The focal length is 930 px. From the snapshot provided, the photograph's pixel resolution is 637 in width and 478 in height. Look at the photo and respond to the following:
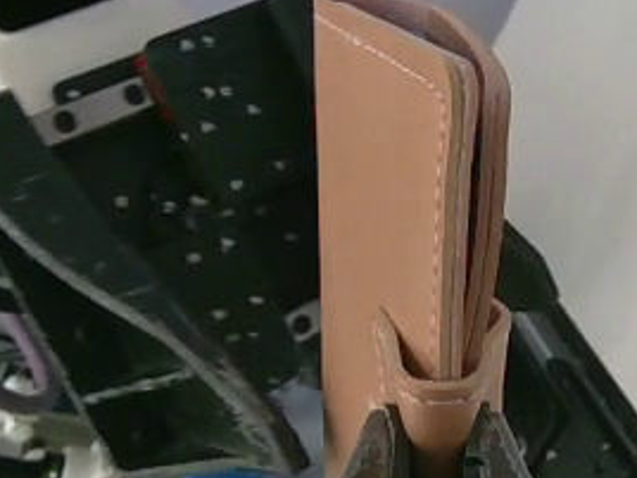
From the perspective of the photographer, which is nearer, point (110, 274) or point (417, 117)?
point (417, 117)

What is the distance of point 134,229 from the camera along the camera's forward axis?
261 millimetres

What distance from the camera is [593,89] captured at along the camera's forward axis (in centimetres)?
58.8

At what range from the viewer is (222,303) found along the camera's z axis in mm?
262

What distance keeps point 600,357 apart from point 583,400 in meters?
0.025

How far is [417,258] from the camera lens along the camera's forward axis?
0.124 meters

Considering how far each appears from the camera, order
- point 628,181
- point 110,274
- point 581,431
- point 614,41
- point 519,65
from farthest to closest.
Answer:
point 519,65 → point 614,41 → point 628,181 → point 581,431 → point 110,274

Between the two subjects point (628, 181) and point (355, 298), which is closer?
point (355, 298)

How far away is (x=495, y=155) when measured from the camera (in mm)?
114

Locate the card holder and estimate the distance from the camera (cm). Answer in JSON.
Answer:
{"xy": [400, 177], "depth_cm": 12.6}

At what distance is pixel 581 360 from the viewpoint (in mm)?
510

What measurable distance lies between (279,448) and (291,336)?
7.9cm

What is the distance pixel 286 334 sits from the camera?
0.266 m

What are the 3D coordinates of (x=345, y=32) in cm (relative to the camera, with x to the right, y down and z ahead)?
(0.4, -3.0, 13.9)

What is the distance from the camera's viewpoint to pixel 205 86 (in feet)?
0.877

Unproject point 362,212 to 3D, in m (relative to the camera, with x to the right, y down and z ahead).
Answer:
(0.007, -0.004, 0.142)

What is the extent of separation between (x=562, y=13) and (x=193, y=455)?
52.5 cm

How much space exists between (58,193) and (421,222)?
0.130m
